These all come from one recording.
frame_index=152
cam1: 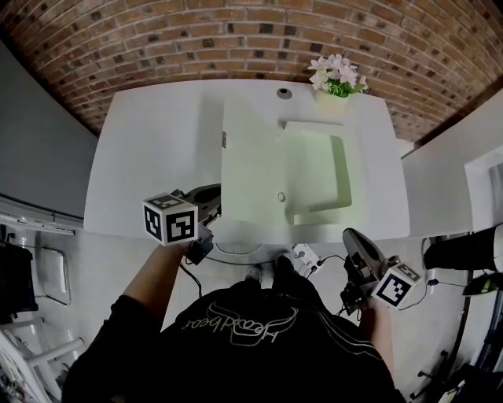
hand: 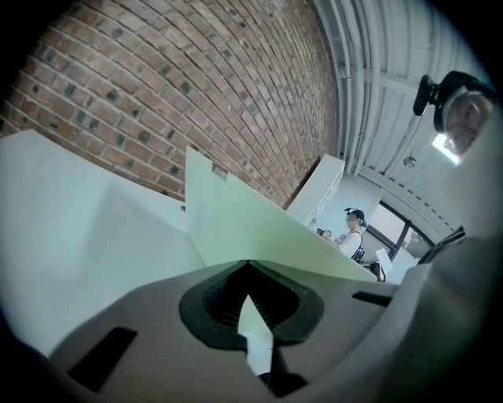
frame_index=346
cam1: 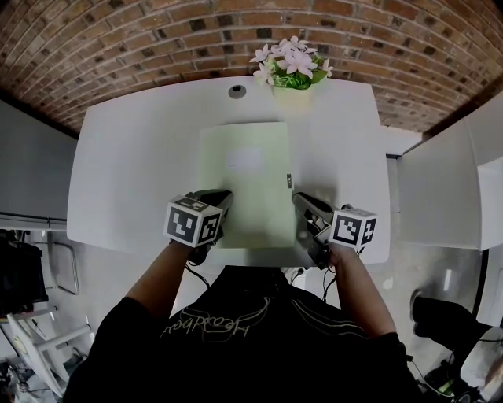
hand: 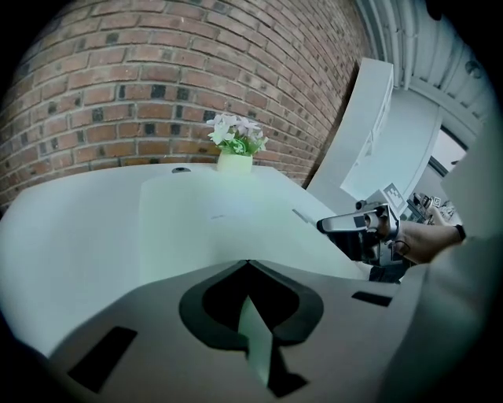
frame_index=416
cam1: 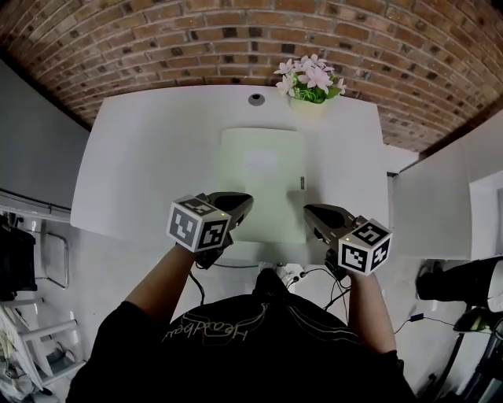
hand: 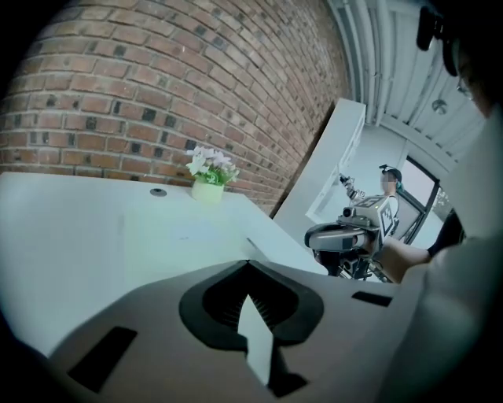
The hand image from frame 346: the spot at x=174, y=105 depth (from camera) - 269 millimeters
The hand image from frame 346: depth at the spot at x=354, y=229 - 150 millimeters
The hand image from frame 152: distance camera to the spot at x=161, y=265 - 198 millimeters
